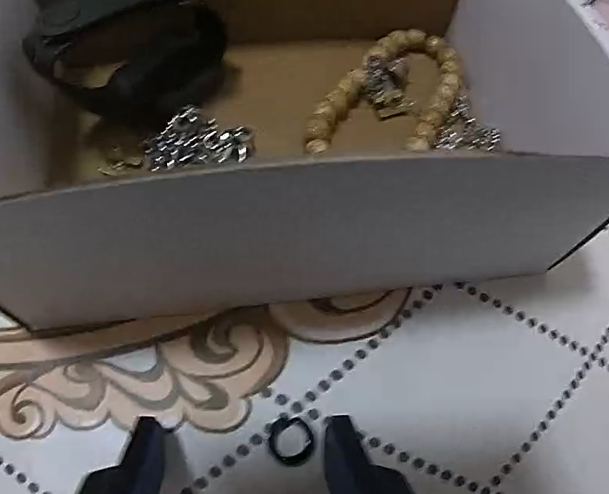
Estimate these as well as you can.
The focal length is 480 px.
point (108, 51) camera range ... 167mm
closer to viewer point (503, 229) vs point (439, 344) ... point (503, 229)
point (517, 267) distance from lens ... 143mm
